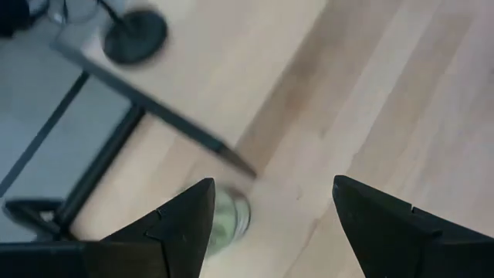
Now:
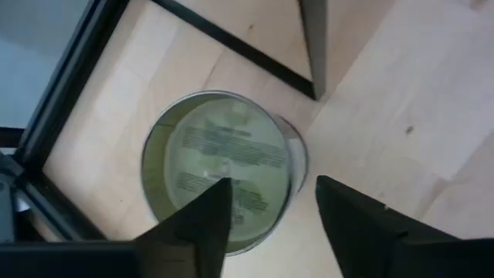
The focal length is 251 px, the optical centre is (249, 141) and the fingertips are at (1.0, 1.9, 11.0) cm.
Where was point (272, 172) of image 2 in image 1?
[228, 218]
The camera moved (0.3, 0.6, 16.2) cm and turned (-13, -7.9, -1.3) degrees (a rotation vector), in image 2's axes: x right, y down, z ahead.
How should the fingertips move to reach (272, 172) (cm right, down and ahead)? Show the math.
In image 1: (228, 218)
Lens distortion: small
Corrected for the turn = (228, 218) rotated by (13, 7.9, 1.3) degrees = (262, 159)
Disparity in y = 159 − 172 = -13 px
Pixels from centre = 159 − 141 = 18 px
Depth = (focal length × move down − pixels from centre × move ahead) ÷ disparity = (251 × 0.6 − 18 × 16.2) ÷ (-13) = (150.6 − 291.6) ÷ (-13) = -141 ÷ (-13) = 10.8 cm
Right of the camera = (x − centre x) × depth ÷ focal length = (272 − 249) × 10.8 ÷ 251 = 1.0 cm
Down from the camera = (y − centre y) × depth ÷ focal length = (172 − 141) × 10.8 ÷ 251 = 1.3 cm
From the fingertips = (right, down, depth) − fingertips = (1.0, 1.3, 10.8) − (1.0, 1.9, 11.0) = (0.0, -0.6, -0.2) cm
Would the fingertips close on that exact spot? yes
